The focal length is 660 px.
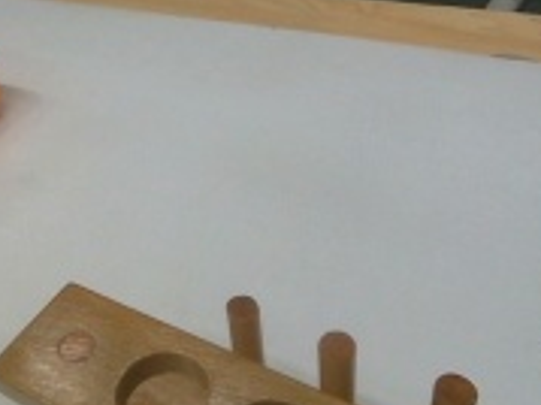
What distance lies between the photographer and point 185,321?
11.02 inches

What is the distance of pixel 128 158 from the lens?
368mm

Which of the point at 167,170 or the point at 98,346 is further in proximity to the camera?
the point at 167,170

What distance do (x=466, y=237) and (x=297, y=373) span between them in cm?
10.2

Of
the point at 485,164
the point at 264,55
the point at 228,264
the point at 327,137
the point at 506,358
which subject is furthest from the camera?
the point at 264,55

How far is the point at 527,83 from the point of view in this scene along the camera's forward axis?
392 mm

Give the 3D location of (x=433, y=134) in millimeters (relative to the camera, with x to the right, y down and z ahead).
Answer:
(84, -37, 364)

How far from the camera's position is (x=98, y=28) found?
0.49 m

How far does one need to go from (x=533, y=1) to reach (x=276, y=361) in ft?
5.60

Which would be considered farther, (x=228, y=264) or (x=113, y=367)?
(x=228, y=264)

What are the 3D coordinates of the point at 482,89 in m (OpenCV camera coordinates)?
(0.117, -0.065, 0.392)

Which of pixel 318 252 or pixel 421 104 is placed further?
pixel 421 104

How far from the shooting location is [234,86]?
1.366 feet

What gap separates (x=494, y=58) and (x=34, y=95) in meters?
0.29

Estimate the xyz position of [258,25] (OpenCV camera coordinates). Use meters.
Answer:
(-0.010, -0.128, 0.474)

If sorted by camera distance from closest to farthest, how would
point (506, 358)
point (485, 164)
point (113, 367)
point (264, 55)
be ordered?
point (113, 367) < point (506, 358) < point (485, 164) < point (264, 55)

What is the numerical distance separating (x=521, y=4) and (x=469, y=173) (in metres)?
1.57

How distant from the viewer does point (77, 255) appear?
1.026 ft

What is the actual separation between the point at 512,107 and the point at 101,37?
28.8 cm

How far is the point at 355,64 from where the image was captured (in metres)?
0.42

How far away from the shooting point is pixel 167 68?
0.44 meters

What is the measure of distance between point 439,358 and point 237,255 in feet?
0.31

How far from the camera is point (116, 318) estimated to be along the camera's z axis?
0.573 ft
